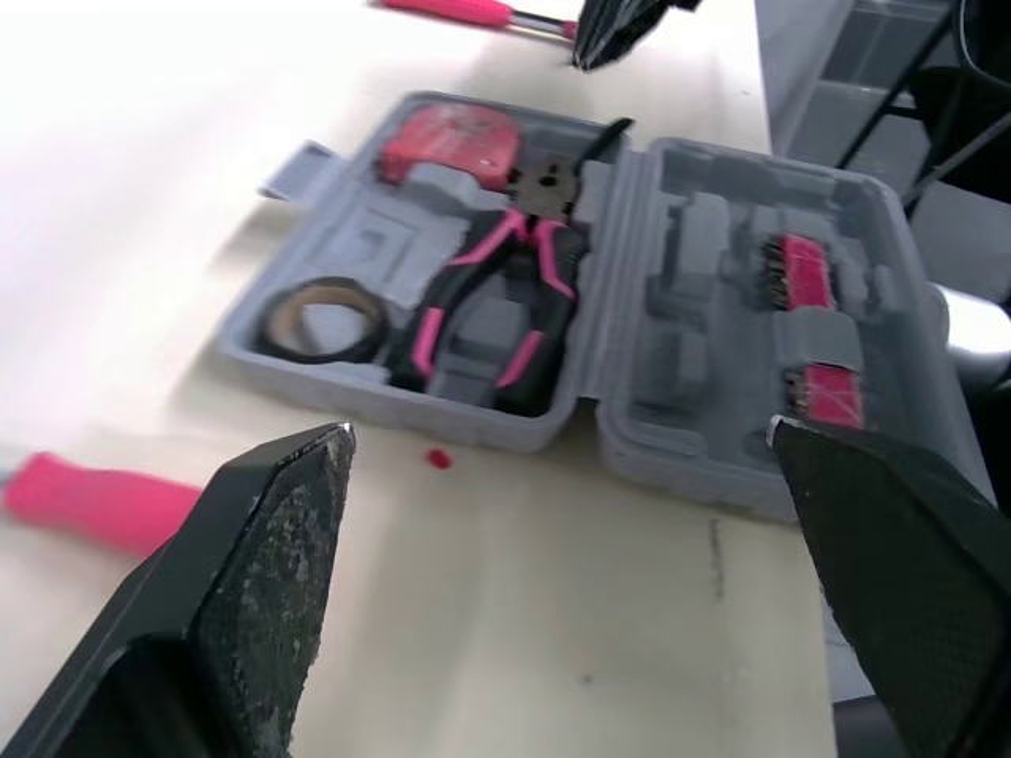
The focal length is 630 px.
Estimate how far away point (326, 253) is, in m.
0.242
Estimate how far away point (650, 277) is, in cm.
24.5
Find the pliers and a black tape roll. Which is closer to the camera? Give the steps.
Pliers: pixel (531, 228), depth ≈ 26.2 cm
Black tape roll: pixel (327, 291), depth ≈ 22.6 cm
Compare the depths: 22.6 < 26.2
Closer: black tape roll
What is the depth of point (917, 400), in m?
0.216
